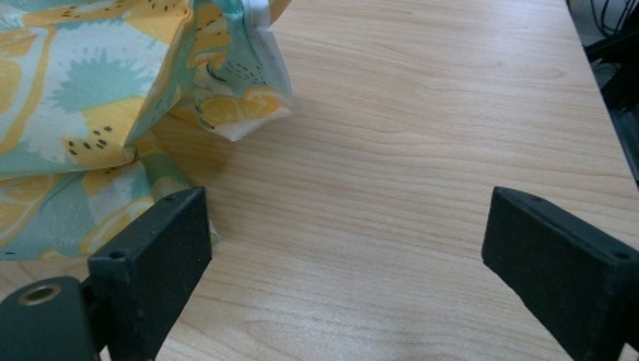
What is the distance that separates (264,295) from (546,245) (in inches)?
4.18

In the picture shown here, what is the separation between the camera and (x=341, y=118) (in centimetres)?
20.7

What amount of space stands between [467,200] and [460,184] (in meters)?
0.011

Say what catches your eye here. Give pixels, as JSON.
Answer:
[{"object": "cloth", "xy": [98, 97]}]

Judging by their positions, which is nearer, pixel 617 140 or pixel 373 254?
pixel 373 254

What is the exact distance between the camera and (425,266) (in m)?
0.148

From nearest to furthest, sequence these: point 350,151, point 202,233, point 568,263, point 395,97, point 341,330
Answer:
point 568,263 → point 202,233 → point 341,330 → point 350,151 → point 395,97

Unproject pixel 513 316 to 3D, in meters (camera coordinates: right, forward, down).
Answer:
(0.080, 0.135, 0.057)

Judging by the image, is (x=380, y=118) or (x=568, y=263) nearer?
(x=568, y=263)

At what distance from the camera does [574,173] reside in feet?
0.589

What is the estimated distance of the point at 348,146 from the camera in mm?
193

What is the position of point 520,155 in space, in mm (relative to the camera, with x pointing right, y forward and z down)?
(116, 188, -14)

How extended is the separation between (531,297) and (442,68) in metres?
0.197

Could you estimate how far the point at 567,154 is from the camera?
18.8cm

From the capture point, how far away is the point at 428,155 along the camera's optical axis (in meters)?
0.188

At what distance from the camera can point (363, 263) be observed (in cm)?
14.9

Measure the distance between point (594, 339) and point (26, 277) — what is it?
204 mm

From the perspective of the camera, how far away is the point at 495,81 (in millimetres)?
229
